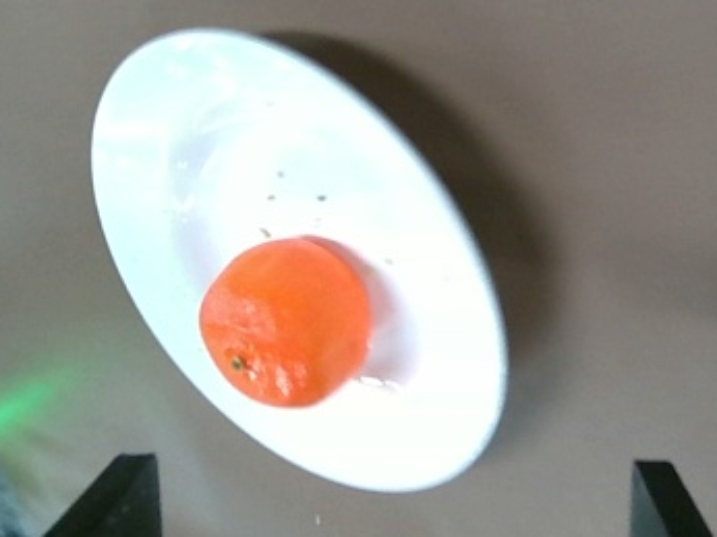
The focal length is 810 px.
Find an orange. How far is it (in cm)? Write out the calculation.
Location: (287, 312)
Edges: (221, 372), (355, 271)
Apparent size = √((355 − 221)² + (372 − 271)²) = 168 px
True size ≈ 7.0 cm
Depth = focal length × true size / apparent size = 810 × 7.0 / 168 = 33.8 cm
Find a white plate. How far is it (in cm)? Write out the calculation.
Location: (231, 146)
Edges: (137, 52), (461, 470)
Apparent size = √((461 − 137)² + (470 − 52)²) = 529 px
True size ≈ 21.3 cm
Depth = focal length × true size / apparent size = 810 × 21.3 / 529 = 32.6 cm
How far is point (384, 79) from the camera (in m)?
0.309
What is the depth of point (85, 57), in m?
0.399
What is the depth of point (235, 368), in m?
0.334
